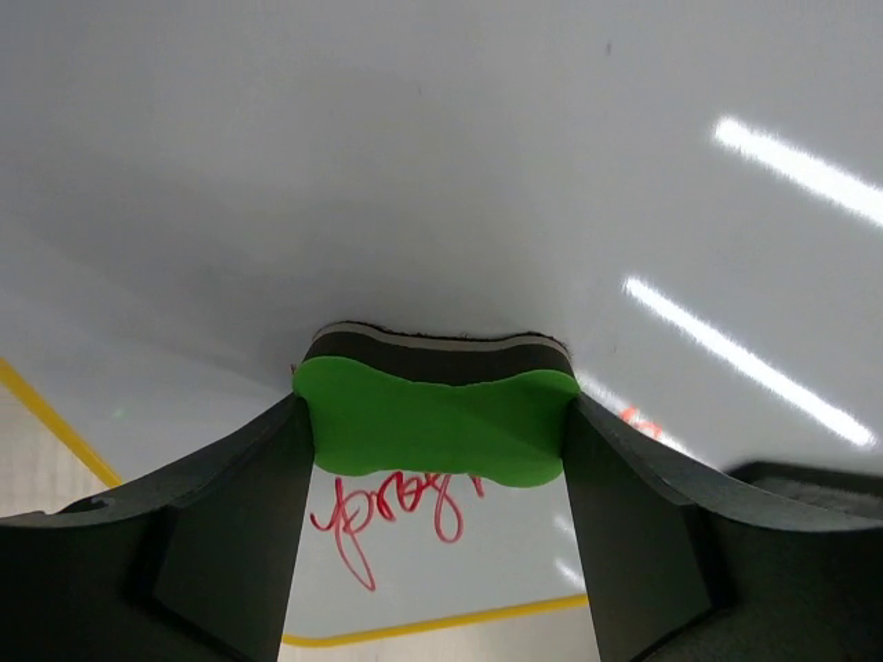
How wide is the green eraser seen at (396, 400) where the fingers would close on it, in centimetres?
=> Approximately 4 cm.
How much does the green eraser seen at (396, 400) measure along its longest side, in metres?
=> It's about 0.07 m long.
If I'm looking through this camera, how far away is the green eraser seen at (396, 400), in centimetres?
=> Close to 13 cm.
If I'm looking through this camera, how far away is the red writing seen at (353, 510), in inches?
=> It's 7 in away.
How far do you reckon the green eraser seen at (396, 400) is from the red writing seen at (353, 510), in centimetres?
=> I'd say 7 cm.
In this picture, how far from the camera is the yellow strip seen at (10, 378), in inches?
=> Roughly 6 in.
